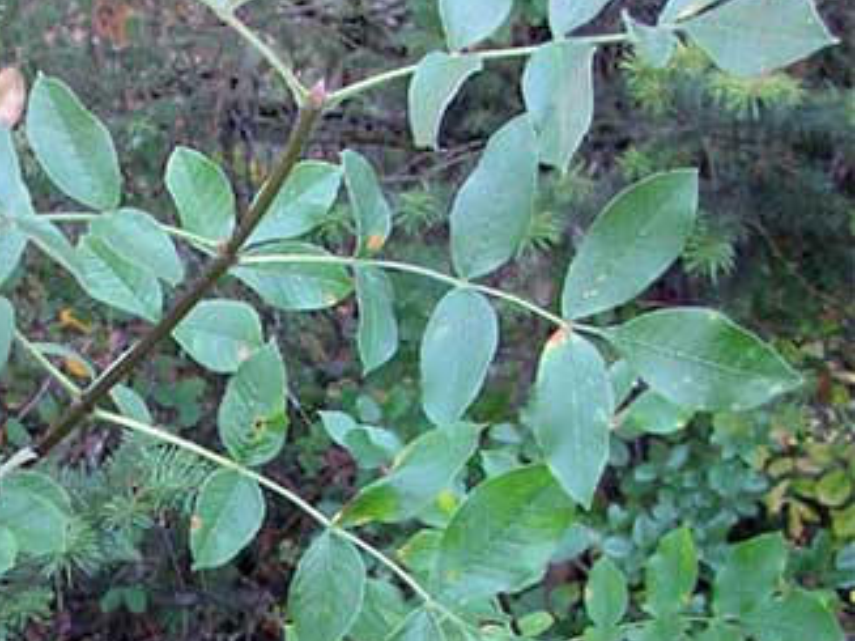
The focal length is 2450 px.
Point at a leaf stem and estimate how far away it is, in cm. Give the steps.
Pixel: (471, 56)
Edges: (330, 92), (626, 32)
Span in pixels = √((626 - 330)² + (92 - 32)²) = 302 px
True span ≈ 10.0 cm
Distance = focal length × true span / span in pixels = 2450 × 10.0 / 302 = 81.1 cm
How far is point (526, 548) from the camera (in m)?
0.96
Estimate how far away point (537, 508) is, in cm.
96.2
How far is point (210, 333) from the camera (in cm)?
105.9
